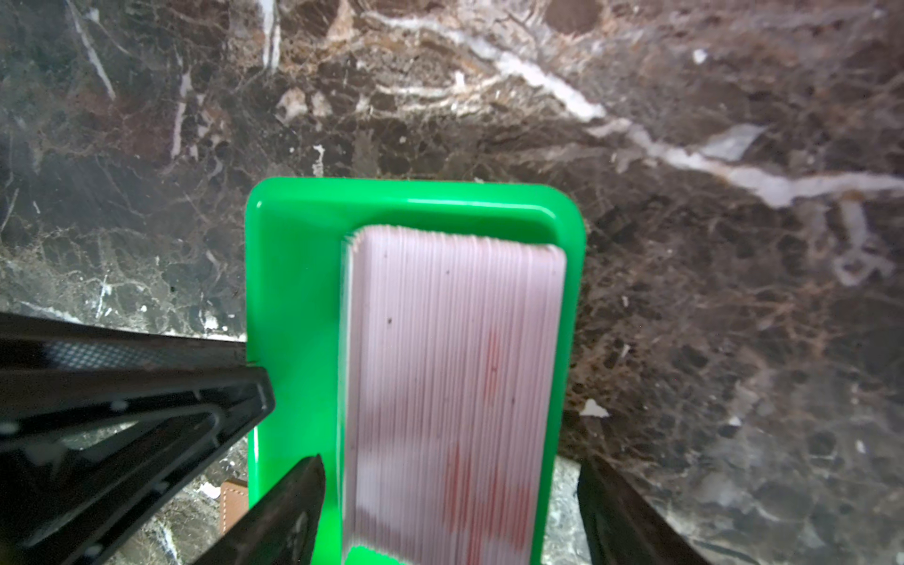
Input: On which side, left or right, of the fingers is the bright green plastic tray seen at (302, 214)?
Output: Left
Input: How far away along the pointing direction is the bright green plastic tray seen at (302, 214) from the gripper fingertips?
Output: 3.5 centimetres
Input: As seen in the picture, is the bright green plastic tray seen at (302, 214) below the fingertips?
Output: No
